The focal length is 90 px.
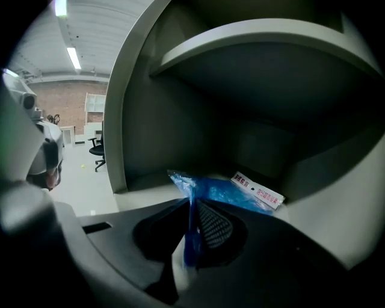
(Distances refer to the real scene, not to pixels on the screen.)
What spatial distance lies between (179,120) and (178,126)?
15 mm

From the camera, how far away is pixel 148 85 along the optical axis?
0.396ft

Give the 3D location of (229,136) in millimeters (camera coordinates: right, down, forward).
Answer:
(157, -79, 392)

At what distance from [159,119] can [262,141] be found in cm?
36.6

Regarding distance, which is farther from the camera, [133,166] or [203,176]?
[203,176]

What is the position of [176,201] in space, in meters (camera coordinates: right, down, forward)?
(-0.019, 0.053, 0.093)

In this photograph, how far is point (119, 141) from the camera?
0.317 ft

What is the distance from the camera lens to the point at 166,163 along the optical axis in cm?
21.0

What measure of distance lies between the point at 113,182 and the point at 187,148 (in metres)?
0.187

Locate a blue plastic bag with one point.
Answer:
(231, 192)

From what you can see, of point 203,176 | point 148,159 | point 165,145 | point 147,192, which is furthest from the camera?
point 203,176

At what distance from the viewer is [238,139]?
0.367 meters

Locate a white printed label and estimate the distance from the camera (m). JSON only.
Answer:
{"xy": [257, 190], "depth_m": 0.160}

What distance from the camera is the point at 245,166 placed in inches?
14.10

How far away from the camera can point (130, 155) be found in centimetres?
14.3

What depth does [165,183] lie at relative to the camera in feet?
0.548

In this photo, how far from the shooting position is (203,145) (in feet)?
1.004

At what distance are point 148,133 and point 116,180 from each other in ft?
0.308

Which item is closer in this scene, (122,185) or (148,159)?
(122,185)
